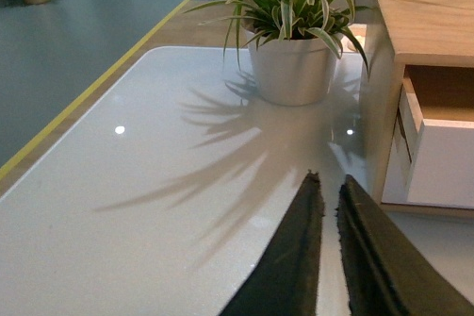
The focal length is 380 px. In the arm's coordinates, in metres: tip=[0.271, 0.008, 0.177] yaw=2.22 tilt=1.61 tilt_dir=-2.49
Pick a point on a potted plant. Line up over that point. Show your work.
Potted plant: at (292, 17)
Where the gripper would land: below the picture
Gap right in the picture ≈ -0.007 m
Gap up in the picture ≈ 0.416 m
Picture right, in the arm's axes = (cos(yaw), sin(yaw)) = (cos(2.22), sin(2.22)) = (-0.605, 0.797)
Picture up, in the arm's axes = (-sin(yaw), cos(yaw)) = (-0.797, -0.605)
Move = gap right × picture right + gap up × picture up = -0.007 × (-0.605, 0.797) + 0.416 × (-0.797, -0.605) = (-0.327, -0.257) m
Target = tip + move = (0.271, 0.008) + (-0.327, -0.257) = (-0.056, -0.249) m
Length of the move = √((-0.327)² + (-0.257)²) = 0.416 m
Lined up to begin with (within 0.02 m)? 0.416 ≥ 0.02, so no
